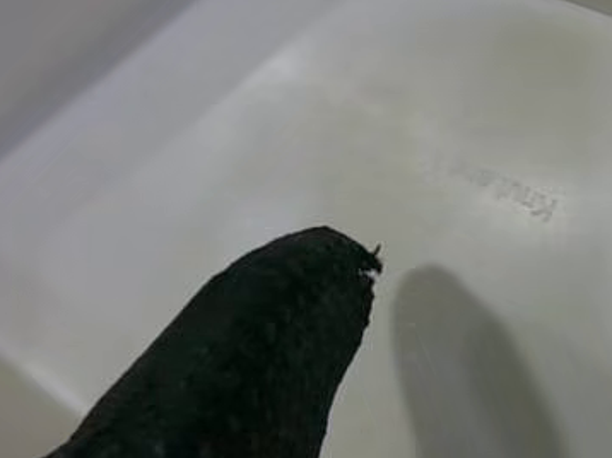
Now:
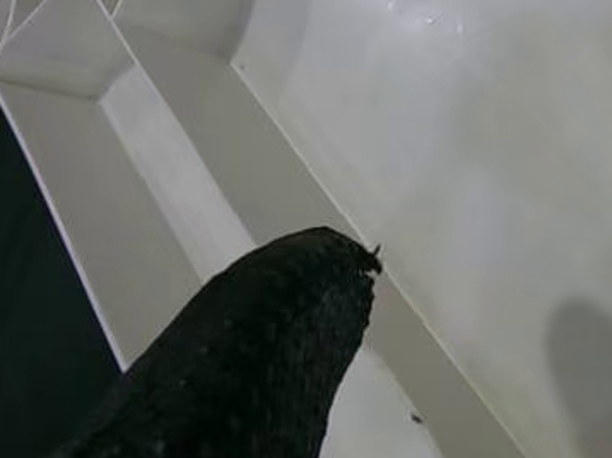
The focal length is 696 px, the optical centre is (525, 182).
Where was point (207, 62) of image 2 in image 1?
out of view
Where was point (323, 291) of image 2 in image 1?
on the gripper
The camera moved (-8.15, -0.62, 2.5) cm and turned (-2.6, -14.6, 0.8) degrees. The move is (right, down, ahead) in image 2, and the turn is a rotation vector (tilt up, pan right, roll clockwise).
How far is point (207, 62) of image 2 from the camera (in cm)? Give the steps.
In image 1: out of view, so can't triangulate
Depth ~ 20.5 cm
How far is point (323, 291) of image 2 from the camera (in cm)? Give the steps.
In image 1: it moves with the camera, so can't triangulate
Depth ~ 8.5 cm
